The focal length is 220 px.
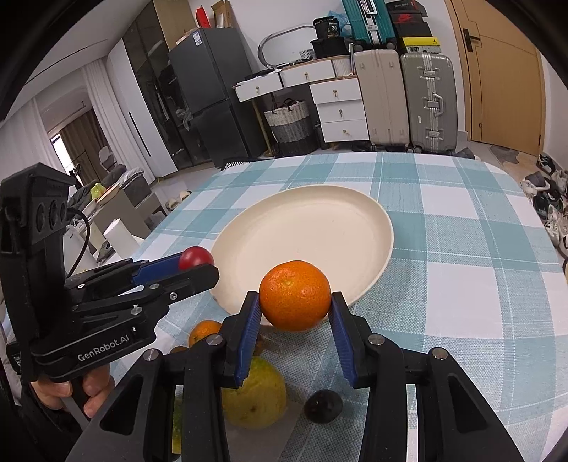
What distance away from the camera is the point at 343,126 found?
4.882 feet

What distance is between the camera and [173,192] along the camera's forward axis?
2.275 metres

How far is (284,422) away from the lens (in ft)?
0.409

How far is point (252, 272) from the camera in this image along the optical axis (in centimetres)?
24.5

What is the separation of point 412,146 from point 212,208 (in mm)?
1560

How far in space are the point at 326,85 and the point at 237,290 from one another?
1.629 m

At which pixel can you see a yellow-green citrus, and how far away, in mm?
(256, 395), 109 mm

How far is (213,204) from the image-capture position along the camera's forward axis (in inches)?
16.74

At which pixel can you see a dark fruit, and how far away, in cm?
(323, 405), 11.3 cm

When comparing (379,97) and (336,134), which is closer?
(379,97)

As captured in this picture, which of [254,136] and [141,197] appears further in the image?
[254,136]

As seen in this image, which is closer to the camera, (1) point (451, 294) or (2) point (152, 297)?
(2) point (152, 297)

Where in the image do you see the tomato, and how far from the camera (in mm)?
(195, 256), 139 mm

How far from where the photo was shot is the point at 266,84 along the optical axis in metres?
1.385

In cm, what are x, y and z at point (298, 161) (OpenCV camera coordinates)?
(0.9, -18.8, 46.2)

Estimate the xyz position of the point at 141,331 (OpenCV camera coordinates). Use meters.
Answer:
(-0.073, 0.041, 0.079)

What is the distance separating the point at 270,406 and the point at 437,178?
0.368 metres

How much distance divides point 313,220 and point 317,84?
1541mm

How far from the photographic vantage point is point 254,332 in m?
0.096

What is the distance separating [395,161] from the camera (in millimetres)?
356

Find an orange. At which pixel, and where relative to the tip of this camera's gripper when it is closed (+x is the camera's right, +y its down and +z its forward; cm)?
[295,300], offset (-0.1, -0.9, -2.1)
